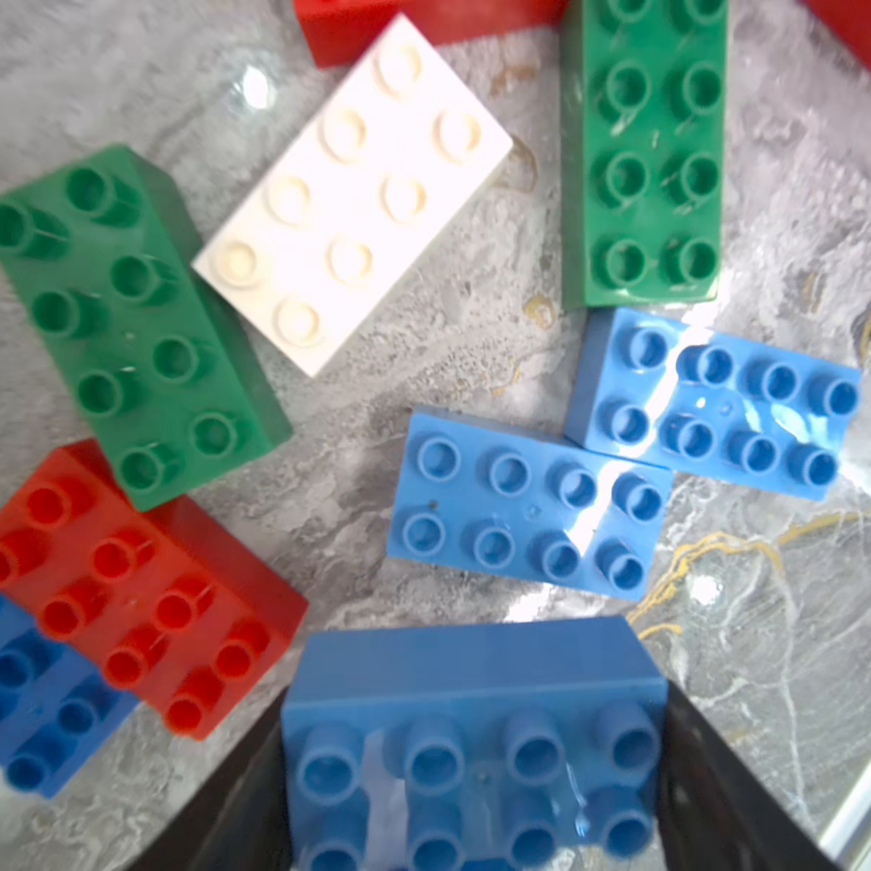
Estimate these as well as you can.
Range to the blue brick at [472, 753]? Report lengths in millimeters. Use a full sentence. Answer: The blue brick at [472, 753] is at a depth of 81mm.
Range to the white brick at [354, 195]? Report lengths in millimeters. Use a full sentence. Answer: The white brick at [354, 195] is at a depth of 100mm.
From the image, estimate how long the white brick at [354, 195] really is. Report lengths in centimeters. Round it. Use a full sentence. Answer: The true length of the white brick at [354, 195], not its pixel size, is 6cm.
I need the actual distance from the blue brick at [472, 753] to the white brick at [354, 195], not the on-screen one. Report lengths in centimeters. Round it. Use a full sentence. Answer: The blue brick at [472, 753] and the white brick at [354, 195] sit about 10cm from each other.
